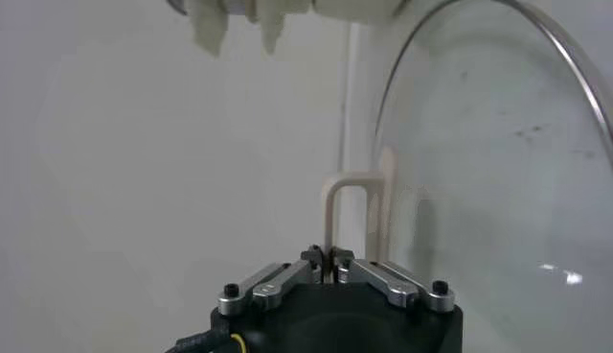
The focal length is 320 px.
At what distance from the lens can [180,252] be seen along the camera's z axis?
0.606 meters

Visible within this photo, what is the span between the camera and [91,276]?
1.949ft

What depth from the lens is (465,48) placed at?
0.194 m

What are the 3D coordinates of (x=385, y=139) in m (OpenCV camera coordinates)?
(0.085, -0.045, 0.339)

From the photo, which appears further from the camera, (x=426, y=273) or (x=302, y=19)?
(x=302, y=19)

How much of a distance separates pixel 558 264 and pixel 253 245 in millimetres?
542

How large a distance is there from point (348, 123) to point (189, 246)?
1.240ft

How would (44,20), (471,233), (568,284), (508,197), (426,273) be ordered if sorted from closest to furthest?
(568,284) → (508,197) → (471,233) → (426,273) → (44,20)

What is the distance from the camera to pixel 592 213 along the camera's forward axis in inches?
4.39

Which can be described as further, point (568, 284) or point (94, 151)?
point (94, 151)

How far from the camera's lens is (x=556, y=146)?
0.127 m

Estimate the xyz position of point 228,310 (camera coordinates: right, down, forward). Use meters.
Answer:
(-0.037, 0.061, 0.149)

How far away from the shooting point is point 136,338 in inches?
24.16

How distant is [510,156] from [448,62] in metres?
0.093

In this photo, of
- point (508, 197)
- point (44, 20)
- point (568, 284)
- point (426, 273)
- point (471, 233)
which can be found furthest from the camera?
point (44, 20)

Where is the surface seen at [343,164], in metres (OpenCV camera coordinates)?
(0.068, -0.032, 0.586)

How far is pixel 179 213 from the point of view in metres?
0.599

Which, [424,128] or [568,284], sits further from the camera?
[424,128]

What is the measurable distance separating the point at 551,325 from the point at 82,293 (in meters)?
0.720

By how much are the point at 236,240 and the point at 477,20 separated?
1.746 ft

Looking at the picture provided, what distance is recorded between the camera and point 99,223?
1.923 feet

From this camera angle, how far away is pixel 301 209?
619mm

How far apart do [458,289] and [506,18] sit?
0.498ft
